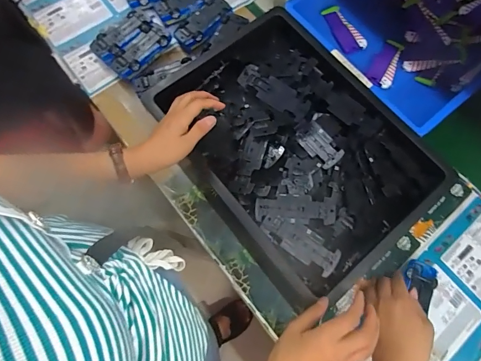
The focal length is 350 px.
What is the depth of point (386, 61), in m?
0.732
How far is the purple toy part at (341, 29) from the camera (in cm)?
76.5
